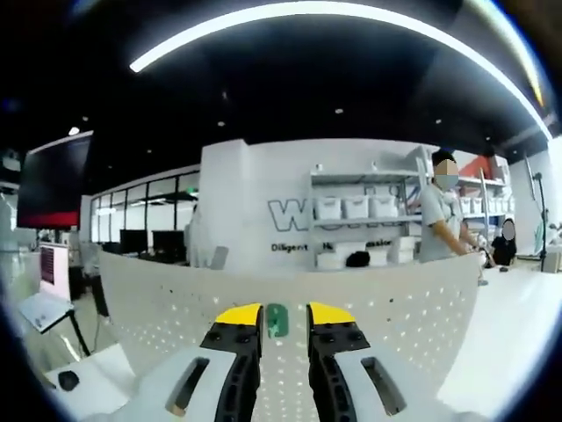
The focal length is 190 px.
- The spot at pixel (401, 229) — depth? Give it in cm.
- Estimated at 240.3 centimeters.
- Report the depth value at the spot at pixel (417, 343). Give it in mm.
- The depth is 156 millimeters.
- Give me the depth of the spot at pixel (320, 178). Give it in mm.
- I'd say 2204 millimeters.
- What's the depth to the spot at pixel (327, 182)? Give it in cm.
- Approximately 235.9 centimeters.
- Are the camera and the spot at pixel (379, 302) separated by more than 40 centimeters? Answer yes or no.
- No
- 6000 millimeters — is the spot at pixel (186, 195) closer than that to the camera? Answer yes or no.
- Yes
